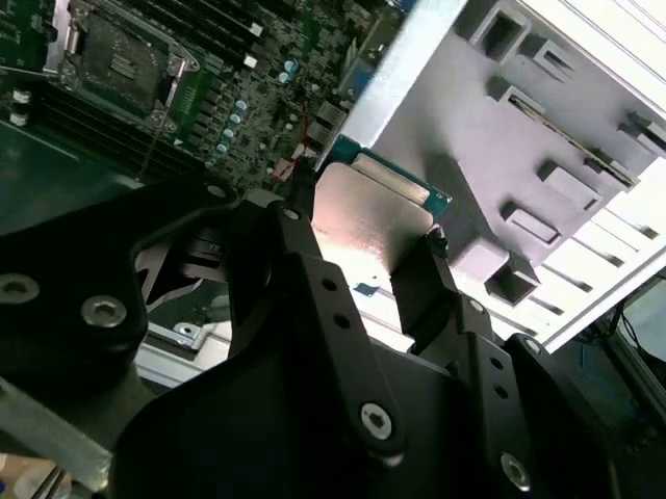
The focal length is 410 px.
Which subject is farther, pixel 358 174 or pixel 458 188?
pixel 458 188

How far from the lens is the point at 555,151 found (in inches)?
13.87

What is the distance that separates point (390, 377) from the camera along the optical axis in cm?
8.0

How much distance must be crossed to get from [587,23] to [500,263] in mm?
205

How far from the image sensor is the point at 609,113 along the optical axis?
33.2cm

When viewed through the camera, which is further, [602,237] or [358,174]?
[602,237]

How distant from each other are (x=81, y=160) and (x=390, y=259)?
12.66 inches

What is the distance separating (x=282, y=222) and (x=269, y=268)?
0.039 ft

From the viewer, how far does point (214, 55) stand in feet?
1.01

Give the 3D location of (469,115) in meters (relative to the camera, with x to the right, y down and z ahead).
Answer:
(0.115, -0.109, 0.340)

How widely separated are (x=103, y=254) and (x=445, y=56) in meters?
0.31

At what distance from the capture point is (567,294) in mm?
447

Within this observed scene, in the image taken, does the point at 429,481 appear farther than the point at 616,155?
No

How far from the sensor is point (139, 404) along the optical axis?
0.06m

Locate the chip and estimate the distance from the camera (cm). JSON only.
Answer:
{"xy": [375, 224], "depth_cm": 14.3}

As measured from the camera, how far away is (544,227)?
0.38 metres

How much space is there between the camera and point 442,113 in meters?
0.34

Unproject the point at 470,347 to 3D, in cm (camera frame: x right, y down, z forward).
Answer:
(3.2, 2.3, 9.5)
